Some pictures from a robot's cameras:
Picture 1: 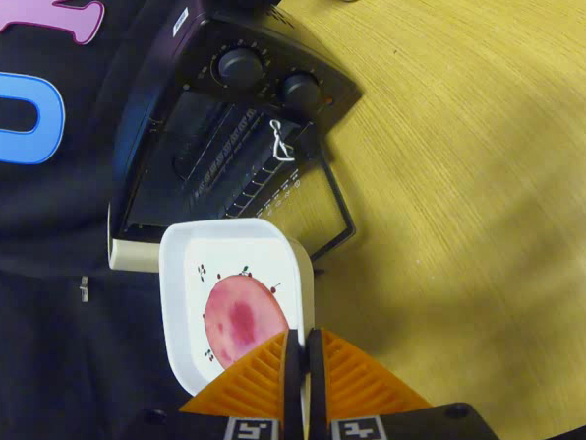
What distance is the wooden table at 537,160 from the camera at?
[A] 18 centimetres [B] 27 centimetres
A
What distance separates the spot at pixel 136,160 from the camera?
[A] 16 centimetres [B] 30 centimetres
B
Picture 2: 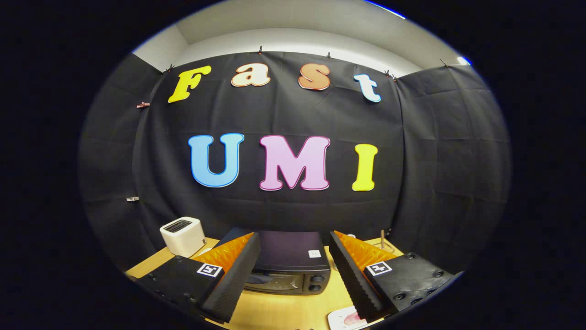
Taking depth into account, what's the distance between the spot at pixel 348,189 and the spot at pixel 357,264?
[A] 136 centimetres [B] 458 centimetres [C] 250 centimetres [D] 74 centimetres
D
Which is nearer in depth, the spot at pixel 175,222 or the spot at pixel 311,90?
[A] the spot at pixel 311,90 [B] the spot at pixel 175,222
B
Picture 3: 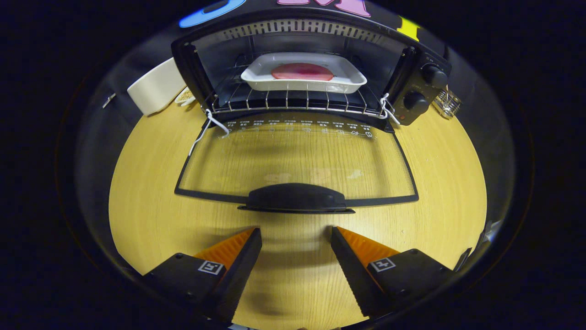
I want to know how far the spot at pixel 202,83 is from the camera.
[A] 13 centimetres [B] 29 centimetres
A
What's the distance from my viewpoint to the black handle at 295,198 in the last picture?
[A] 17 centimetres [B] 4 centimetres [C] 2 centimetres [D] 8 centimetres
A
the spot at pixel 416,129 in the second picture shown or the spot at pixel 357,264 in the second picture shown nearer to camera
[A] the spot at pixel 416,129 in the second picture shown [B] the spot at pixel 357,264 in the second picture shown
B
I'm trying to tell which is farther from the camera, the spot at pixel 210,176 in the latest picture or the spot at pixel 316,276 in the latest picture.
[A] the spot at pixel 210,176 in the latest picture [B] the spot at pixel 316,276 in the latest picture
A
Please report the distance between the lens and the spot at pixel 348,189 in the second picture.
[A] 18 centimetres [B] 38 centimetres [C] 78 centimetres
C
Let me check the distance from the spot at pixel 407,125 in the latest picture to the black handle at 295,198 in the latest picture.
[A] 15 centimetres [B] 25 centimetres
B
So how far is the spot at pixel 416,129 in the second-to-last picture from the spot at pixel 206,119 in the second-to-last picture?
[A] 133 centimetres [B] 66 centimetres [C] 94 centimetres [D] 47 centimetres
A
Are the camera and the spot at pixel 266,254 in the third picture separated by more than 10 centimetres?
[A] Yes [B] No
A
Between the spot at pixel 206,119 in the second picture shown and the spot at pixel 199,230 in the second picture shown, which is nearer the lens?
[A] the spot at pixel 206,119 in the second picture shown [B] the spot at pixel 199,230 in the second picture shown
B
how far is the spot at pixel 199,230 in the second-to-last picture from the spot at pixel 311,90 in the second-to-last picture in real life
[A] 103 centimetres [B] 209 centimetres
A
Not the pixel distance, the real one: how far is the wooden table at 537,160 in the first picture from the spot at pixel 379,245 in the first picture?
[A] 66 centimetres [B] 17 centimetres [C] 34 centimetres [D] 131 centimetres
B
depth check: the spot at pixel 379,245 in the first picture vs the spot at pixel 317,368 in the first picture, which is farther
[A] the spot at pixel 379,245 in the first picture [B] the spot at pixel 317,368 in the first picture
A
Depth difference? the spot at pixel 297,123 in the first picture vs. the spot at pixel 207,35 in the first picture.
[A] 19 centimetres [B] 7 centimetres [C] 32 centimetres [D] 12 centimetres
D
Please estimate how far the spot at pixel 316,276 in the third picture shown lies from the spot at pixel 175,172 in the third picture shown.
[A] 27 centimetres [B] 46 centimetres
A
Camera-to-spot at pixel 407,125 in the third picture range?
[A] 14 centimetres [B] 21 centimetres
B
